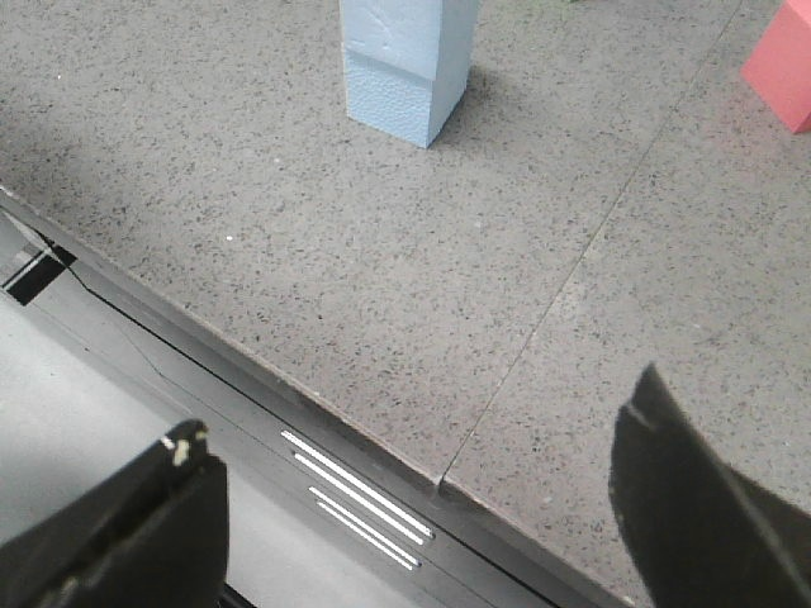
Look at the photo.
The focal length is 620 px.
hand-cam up/down offset from the gripper axis to the block at 407,50: up: 7.3 cm
the block at 407,50 lateral offset from jaws: left: 0.2 cm
the block at 407,50 depth along approach from the gripper tips: 26.8 cm
